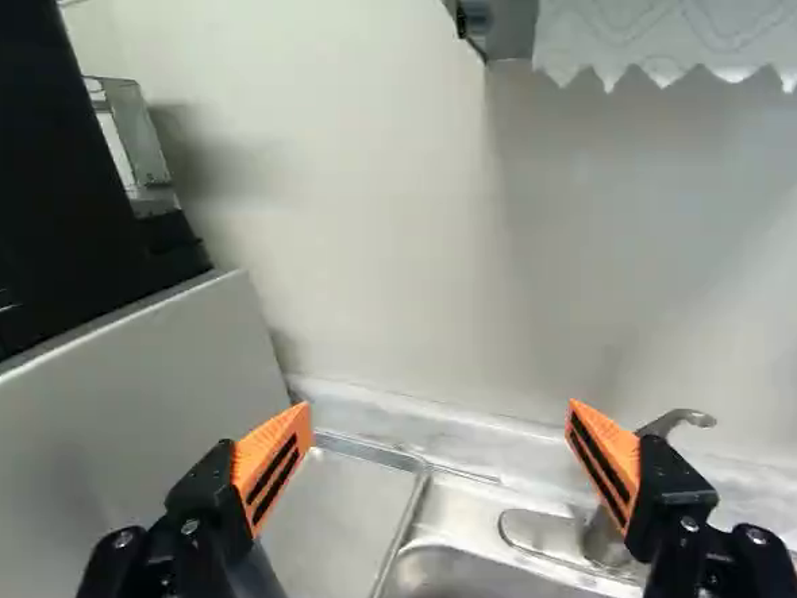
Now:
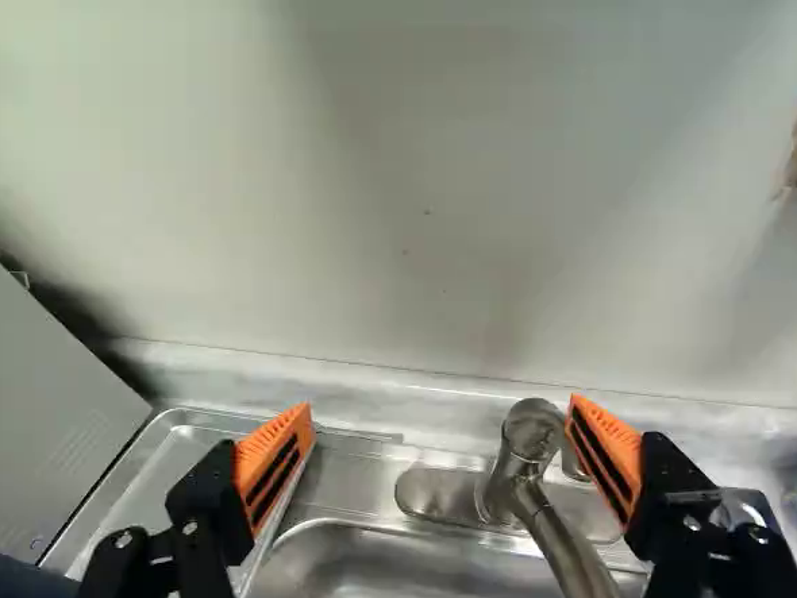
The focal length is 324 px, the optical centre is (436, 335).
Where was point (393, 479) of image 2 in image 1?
[497, 515]
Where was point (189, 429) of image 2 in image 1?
[320, 451]
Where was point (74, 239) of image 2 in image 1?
[296, 296]
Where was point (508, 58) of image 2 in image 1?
[630, 212]
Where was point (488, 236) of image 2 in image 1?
[602, 313]
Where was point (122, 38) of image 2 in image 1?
[396, 187]
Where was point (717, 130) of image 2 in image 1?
[769, 254]
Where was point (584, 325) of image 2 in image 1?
[674, 388]
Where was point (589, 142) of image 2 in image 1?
[680, 258]
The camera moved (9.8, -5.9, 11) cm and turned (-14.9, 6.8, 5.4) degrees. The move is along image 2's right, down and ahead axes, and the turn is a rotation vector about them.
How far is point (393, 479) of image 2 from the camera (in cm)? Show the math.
Match in image 1: (497, 515)
Lens distortion: small
With the camera's turn undone = (497, 515) rotated by (14.9, -6.8, -5.4) degrees = (465, 411)
Disparity in x = 465 - 393 = 72 px
Pixels from centre = 465 - 436 = 29 px
Depth = (focal length × move right - pixels from centre × move ahead) / disparity = (324 × 9.8 - 29 × 11) / 72 = (3175.2 - 319) / 72 = 2856.2 / 72 = 39.7 cm
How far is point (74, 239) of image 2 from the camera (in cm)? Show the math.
Match in image 1: (296, 296)
Lens distortion: too large to triangulate
Depth ≈ 33.0 cm
